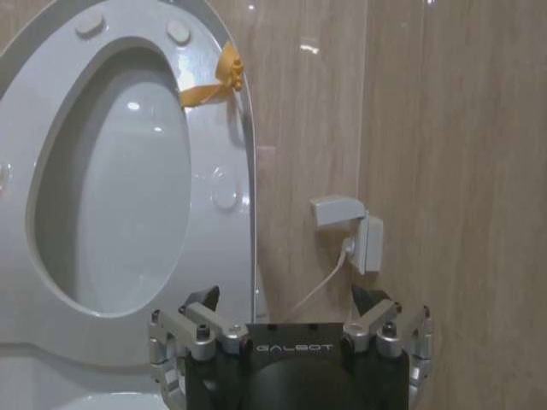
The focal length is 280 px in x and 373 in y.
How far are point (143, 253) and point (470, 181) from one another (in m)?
0.47

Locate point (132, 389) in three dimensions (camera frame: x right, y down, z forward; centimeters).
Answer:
(-19.8, 18.6, 37.2)

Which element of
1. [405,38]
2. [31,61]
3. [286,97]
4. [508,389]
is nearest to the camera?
[508,389]

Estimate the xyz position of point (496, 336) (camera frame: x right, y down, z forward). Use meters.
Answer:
(0.262, 0.115, 0.324)

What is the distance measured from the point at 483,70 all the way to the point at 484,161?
9.1 cm

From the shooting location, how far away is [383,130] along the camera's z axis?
0.62m

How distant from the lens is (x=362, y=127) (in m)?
0.66

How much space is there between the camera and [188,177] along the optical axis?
40.9 centimetres

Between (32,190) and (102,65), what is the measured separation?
0.532 ft

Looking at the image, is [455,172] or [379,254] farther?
[379,254]

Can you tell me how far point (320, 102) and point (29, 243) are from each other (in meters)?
0.56

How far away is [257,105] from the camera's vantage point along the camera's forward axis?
63.3 cm

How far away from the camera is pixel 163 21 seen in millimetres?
405

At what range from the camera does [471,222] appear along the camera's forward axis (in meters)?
0.37

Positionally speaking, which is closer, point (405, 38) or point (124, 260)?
point (124, 260)

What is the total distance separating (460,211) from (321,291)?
0.39 m

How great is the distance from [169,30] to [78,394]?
0.40 meters

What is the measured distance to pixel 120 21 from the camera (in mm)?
398

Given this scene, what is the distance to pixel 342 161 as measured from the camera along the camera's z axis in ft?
2.23

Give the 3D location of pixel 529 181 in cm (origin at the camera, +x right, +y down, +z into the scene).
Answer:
(27.2, -2.3, 29.2)

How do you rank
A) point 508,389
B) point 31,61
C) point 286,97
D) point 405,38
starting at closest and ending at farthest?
point 508,389 → point 31,61 → point 405,38 → point 286,97

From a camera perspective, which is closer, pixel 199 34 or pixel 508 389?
pixel 508 389

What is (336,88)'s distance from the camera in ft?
2.15
